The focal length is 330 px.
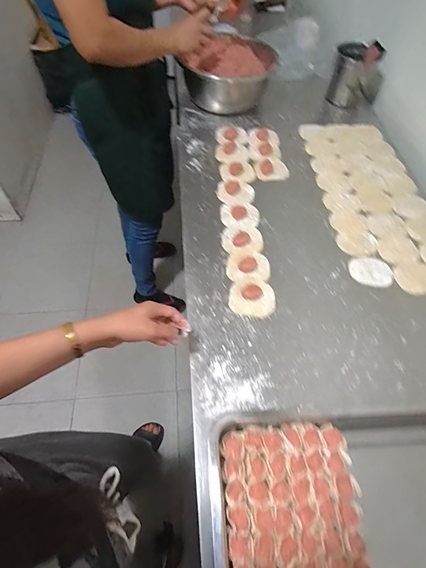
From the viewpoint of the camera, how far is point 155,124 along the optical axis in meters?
0.97

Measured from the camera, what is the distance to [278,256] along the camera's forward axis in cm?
68.4

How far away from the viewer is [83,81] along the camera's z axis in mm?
840

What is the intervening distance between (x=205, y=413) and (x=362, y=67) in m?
1.00

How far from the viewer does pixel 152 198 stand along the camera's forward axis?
1.10m

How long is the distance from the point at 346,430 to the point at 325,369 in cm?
10.0

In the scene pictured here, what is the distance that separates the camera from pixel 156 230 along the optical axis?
1.18m

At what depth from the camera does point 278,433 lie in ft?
1.55

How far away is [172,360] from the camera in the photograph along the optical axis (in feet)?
4.38

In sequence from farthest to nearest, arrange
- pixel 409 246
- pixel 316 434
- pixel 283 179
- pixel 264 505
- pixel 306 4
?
pixel 306 4 → pixel 283 179 → pixel 409 246 → pixel 316 434 → pixel 264 505

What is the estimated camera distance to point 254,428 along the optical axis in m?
0.47

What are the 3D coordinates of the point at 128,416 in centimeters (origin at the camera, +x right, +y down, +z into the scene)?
(-32.8, 51.5, 128.3)

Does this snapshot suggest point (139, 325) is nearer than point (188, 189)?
Yes

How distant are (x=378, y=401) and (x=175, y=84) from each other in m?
0.92

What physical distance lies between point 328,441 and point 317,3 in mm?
1551

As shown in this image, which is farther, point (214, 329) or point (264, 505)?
point (214, 329)

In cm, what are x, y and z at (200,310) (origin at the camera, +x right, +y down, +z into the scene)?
(-2.4, 4.8, 61.3)

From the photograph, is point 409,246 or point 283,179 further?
point 283,179

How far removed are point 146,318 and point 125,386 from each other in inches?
37.82

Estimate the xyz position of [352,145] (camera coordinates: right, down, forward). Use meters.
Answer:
(0.376, -0.375, 0.892)

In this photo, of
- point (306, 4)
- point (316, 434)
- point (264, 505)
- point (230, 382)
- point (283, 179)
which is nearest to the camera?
point (264, 505)

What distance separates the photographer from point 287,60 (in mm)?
1144

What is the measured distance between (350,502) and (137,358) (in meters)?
1.01
